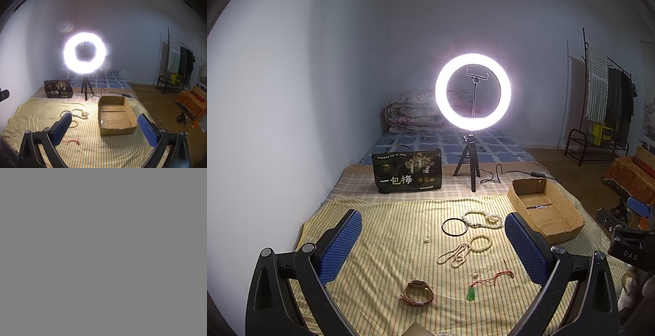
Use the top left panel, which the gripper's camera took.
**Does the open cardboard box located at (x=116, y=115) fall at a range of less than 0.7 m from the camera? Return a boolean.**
True

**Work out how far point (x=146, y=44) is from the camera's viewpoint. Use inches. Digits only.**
61

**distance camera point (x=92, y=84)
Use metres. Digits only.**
0.93

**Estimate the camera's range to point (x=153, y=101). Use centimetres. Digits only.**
124

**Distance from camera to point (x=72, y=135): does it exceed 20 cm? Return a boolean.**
True

